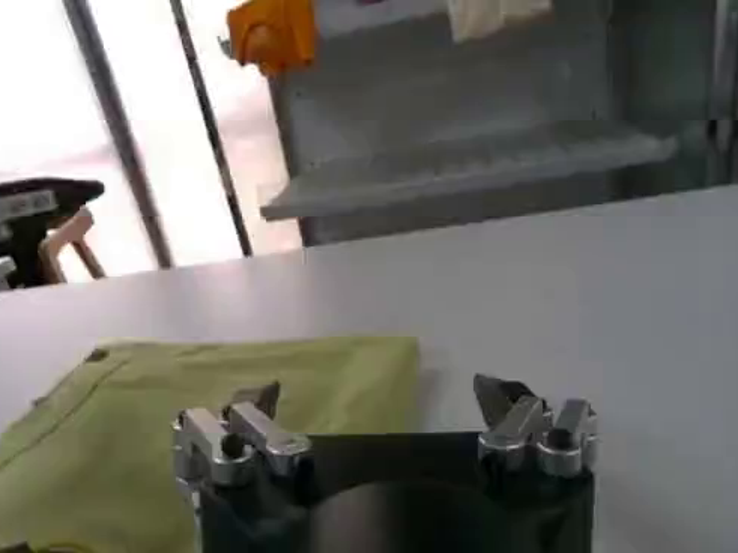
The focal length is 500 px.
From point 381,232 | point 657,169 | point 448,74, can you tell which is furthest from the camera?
point 381,232

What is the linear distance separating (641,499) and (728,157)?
93.5 cm

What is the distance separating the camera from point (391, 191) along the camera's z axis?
1107 millimetres

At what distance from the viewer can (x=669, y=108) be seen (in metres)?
1.042

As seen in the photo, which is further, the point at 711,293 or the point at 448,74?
the point at 448,74

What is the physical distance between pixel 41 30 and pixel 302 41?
1.264 meters

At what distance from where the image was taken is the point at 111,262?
80.08 inches

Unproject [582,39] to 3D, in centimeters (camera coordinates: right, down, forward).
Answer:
(54.0, -59.7, 126.2)

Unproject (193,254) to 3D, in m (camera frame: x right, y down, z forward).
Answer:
(-0.683, -0.084, 1.931)

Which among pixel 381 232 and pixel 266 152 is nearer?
pixel 381 232

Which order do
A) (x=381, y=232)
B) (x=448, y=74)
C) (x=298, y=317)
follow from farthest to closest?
(x=381, y=232), (x=448, y=74), (x=298, y=317)

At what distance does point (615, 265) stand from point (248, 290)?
13.77 inches

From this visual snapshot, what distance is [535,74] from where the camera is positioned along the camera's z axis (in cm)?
130.8

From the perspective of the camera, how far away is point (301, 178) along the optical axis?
4.546 ft

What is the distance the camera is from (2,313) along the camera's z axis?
619mm

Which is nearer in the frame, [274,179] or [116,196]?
[274,179]

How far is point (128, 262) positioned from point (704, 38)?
1.975m

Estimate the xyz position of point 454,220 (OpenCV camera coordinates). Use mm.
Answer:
(248, -162, 1448)

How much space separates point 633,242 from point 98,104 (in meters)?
1.865

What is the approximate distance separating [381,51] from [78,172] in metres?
1.285

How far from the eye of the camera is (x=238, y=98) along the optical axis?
161.9 cm

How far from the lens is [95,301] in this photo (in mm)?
592

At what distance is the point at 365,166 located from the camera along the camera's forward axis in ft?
4.414
